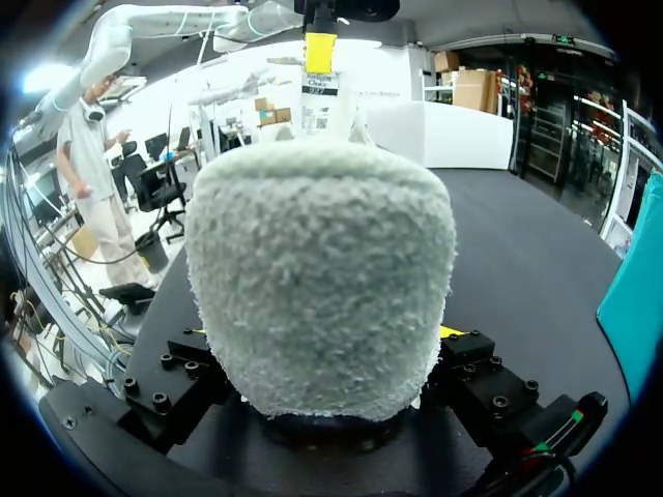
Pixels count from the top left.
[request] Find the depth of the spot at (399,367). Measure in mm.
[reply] Somewhere near 51 mm.
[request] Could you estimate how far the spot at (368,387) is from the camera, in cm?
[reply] About 5.0 cm from the camera.
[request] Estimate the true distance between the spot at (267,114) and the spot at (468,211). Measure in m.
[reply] Roughly 4.248 m in a straight line.
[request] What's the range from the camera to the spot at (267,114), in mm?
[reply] That's 3465 mm.
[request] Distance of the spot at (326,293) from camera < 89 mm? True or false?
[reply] true
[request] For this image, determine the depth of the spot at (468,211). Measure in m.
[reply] About 0.248 m from the camera.
